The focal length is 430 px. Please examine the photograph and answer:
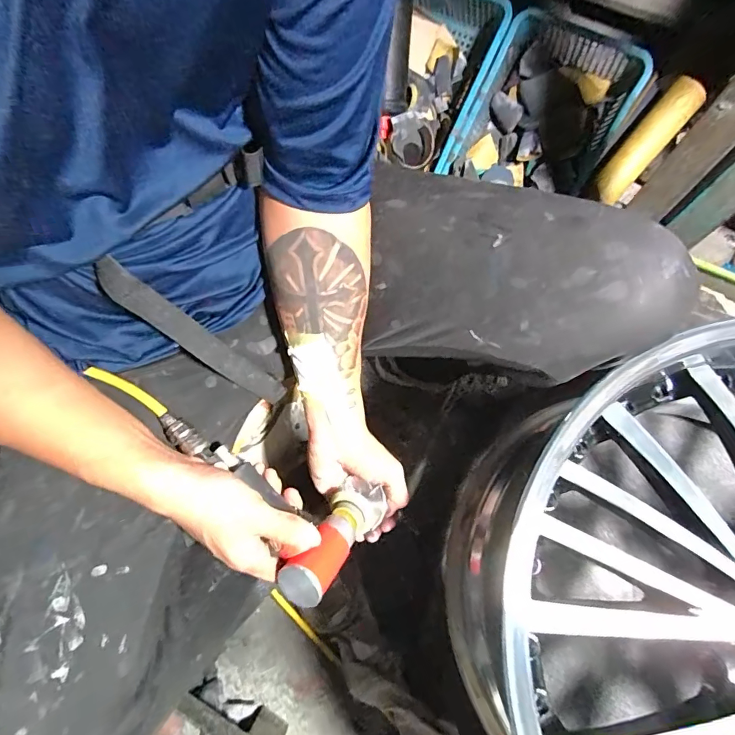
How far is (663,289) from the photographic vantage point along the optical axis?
0.293 metres

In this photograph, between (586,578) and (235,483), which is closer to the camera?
(235,483)

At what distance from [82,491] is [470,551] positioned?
1.366ft

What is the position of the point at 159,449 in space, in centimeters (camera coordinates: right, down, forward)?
(-17.0, 6.7, 34.9)

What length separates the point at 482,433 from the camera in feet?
2.407

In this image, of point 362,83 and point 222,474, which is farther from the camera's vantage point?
point 222,474

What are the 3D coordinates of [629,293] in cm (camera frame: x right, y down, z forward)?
(18.1, -5.2, 29.6)

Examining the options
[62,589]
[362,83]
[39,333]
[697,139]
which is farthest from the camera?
[697,139]

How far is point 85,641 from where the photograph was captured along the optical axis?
0.311 meters

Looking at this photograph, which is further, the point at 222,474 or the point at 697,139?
the point at 697,139

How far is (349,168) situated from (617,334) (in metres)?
0.230

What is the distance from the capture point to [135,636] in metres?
0.335

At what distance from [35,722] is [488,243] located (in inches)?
18.01

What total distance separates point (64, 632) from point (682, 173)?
74.5 centimetres

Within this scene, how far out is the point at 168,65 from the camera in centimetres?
21.7

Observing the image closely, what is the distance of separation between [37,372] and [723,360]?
61.7cm

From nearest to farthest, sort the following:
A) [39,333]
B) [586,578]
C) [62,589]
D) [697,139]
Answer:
1. [62,589]
2. [39,333]
3. [697,139]
4. [586,578]

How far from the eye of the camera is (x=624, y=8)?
41.22 inches

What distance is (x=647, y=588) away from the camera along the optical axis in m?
0.332

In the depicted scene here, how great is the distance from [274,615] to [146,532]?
0.427 metres

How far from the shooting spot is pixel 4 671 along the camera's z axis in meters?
0.284

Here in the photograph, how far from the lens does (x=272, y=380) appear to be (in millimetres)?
435

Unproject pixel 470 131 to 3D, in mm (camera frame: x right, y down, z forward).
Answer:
(185, -425, 766)
